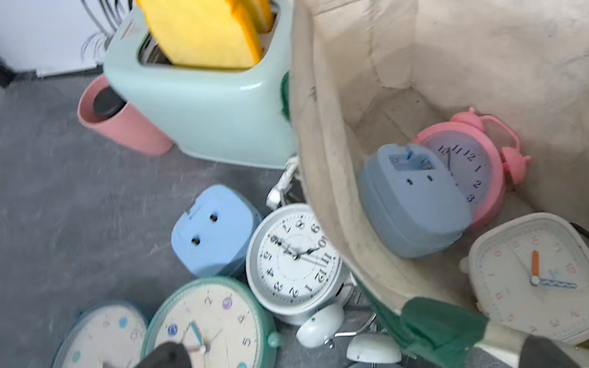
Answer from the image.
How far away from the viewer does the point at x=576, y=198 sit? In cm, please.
32 centimetres
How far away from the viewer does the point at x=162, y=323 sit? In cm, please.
42 centimetres
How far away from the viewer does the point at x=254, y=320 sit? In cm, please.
39 centimetres
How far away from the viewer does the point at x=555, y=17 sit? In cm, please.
26 centimetres
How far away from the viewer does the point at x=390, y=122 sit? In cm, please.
46 centimetres
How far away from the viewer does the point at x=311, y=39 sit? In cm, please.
28 centimetres
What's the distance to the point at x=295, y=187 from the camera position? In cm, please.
46 centimetres
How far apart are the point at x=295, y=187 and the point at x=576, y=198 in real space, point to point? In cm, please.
30 centimetres
